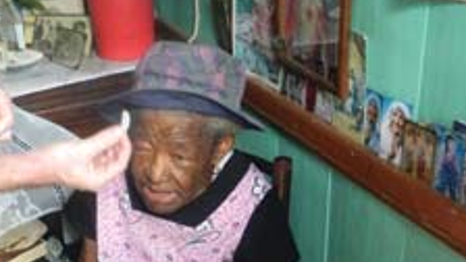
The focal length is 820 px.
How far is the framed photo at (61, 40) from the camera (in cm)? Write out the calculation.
Endpoints: (24, 34), (91, 34)
Actual span ≈ 17.2 cm
Apparent span = 91 − 24 = 67 px
Depth = focal length × actual span ÷ apparent span = 820 × 17.2 ÷ 67 = 210.5 cm
